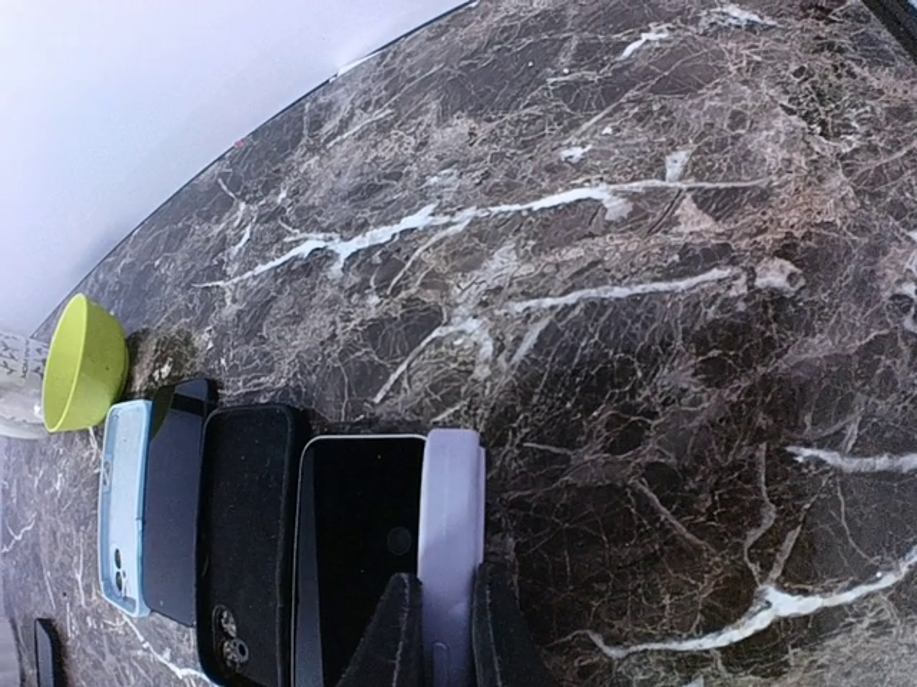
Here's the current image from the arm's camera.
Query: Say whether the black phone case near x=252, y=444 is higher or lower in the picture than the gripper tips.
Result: higher
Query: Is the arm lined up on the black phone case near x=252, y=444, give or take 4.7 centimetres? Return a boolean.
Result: false
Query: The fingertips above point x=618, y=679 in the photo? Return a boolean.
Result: true
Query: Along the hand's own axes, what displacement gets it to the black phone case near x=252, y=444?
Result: 9.4 centimetres to the left, then 5.2 centimetres down, then 11.7 centimetres forward
